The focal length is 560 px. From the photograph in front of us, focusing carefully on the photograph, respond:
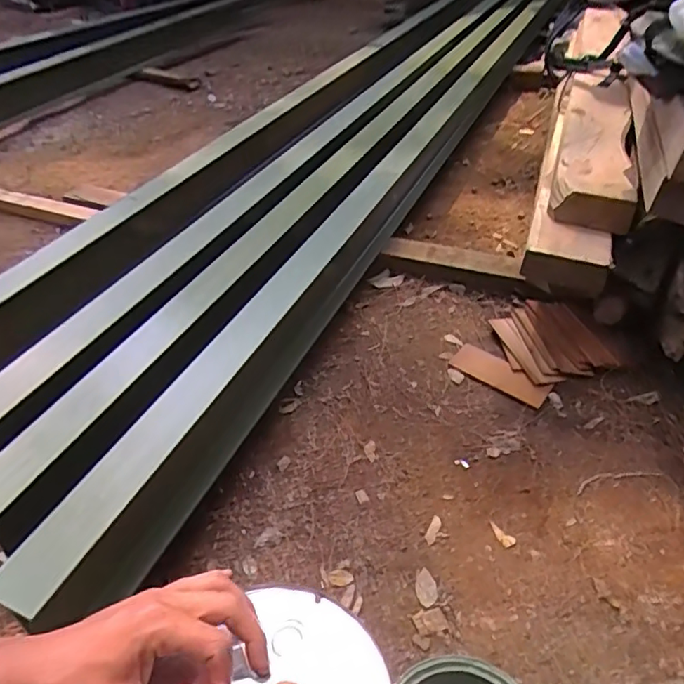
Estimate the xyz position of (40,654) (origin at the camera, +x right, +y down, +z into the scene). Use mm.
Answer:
(-187, 194, 348)

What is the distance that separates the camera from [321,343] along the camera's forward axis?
1.22 metres

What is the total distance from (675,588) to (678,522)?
0.12m

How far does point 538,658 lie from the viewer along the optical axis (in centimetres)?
75.9

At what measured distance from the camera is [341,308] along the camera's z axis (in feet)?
4.27

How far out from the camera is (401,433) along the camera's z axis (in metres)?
1.07

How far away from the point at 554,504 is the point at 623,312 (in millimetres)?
488

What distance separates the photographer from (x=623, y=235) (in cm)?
109.1

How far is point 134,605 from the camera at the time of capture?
36.7 cm

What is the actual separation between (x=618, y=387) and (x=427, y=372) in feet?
1.27

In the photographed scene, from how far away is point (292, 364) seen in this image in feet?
3.77

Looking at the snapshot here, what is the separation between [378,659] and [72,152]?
6.800 feet

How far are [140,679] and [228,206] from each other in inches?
45.82

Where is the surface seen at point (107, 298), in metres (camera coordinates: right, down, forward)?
(-0.439, -0.081, 1.050)

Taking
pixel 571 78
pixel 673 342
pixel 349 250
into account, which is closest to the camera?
pixel 673 342

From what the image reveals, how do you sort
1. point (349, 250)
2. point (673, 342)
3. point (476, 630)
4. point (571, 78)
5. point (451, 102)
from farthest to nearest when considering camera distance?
point (451, 102) → point (571, 78) → point (349, 250) → point (673, 342) → point (476, 630)

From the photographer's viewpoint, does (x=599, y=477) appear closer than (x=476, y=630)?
No

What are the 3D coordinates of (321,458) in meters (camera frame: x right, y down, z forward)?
(-0.038, 0.211, 1.021)

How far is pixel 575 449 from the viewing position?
1.03 metres

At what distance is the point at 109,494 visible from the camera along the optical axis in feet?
2.35

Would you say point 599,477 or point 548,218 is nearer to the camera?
point 599,477

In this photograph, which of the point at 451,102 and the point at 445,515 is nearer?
the point at 445,515

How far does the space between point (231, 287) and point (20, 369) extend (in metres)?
0.39
